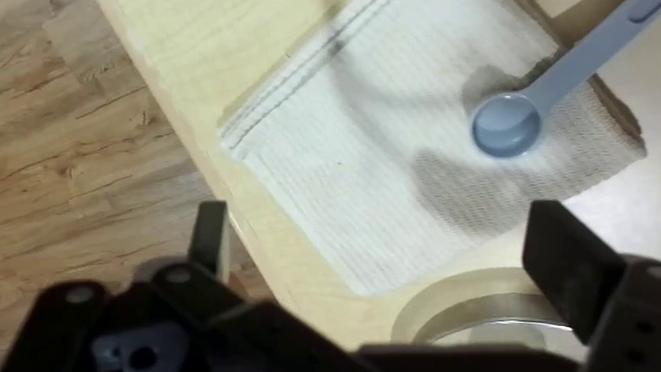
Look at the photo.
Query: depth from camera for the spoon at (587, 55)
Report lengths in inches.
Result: around 12.7 inches
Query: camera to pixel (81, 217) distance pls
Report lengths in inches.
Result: around 70.5 inches
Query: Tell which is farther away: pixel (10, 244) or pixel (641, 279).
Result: pixel (10, 244)
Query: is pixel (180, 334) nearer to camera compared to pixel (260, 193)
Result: yes
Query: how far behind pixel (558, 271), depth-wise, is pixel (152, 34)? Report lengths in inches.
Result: around 9.7 inches
